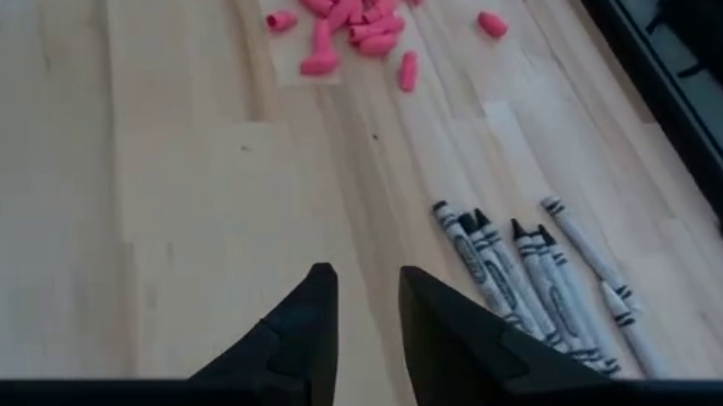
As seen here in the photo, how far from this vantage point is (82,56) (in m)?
0.245

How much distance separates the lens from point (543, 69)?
36.5 cm

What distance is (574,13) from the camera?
0.415 metres

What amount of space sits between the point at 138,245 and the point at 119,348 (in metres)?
0.047

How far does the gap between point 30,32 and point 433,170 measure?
0.787 ft

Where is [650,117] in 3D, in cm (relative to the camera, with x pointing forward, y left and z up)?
(37.8, -22.4, 6.6)

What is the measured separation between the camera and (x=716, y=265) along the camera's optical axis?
32.4 centimetres

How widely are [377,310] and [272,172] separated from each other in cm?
9.1

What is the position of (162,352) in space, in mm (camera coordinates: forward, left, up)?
(192, 85, -63)

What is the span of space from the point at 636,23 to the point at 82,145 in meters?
0.419

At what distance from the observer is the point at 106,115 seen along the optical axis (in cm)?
23.5

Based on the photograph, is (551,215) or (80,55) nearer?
(80,55)

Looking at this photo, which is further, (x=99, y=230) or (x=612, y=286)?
(x=612, y=286)

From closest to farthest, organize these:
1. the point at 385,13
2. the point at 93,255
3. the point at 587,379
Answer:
1. the point at 587,379
2. the point at 93,255
3. the point at 385,13

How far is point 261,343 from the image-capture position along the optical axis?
0.067 metres

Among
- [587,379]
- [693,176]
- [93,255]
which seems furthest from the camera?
[693,176]

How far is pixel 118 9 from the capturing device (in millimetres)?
268

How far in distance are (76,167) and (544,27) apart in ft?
1.181

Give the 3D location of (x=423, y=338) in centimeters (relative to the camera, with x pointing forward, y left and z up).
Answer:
(9.0, -1.2, -2.6)

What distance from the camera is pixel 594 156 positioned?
337 millimetres

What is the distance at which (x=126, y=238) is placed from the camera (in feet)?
0.687

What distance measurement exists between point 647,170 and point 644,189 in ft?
0.062

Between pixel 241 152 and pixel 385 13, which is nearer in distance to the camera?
pixel 241 152
